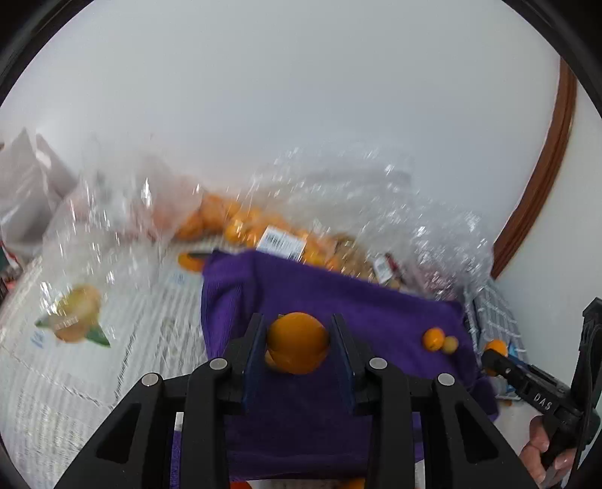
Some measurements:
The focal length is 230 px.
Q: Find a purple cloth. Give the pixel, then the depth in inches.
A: (339,301), 10.8 in
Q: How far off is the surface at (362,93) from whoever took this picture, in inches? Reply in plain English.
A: The camera is 11.0 in from the surface at (362,93).
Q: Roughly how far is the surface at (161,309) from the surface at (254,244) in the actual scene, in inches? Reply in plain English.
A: About 5.8 in apart.
